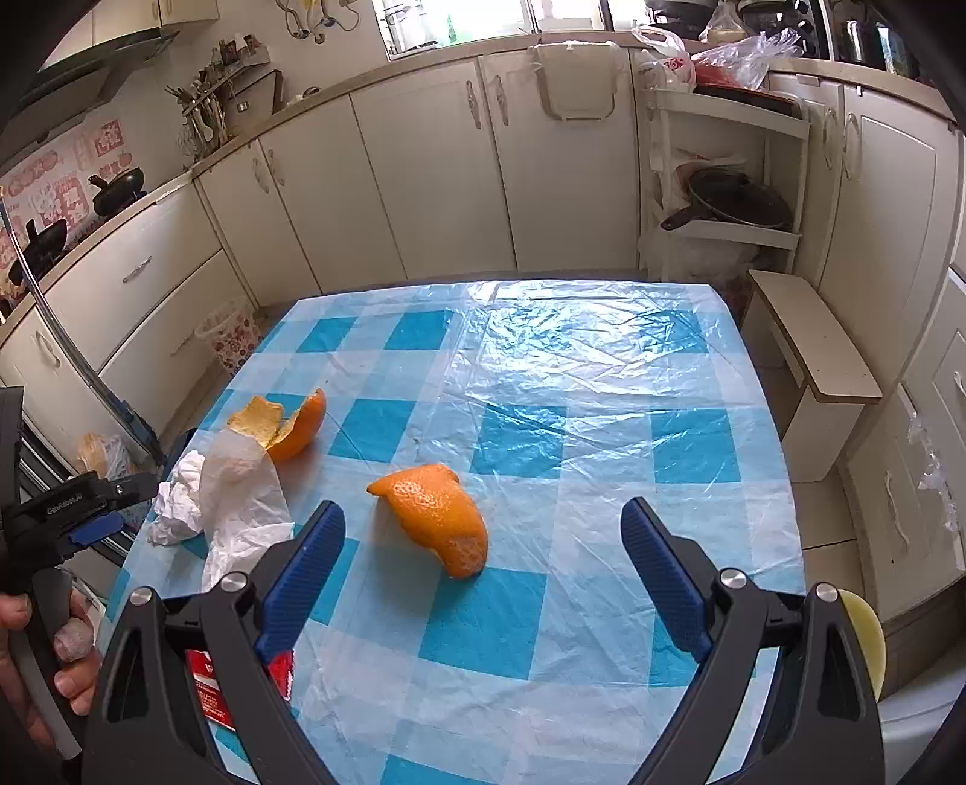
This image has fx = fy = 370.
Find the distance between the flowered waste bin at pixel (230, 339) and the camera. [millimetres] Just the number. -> 983
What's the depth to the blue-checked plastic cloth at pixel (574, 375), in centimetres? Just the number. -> 26.3
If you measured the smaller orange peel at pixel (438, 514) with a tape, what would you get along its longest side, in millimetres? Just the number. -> 67
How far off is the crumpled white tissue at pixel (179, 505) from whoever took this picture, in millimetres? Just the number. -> 200
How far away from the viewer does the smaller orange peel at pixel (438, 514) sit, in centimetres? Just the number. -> 17.7
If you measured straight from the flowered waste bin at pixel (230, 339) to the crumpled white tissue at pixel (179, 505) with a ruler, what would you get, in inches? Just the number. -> 40.2
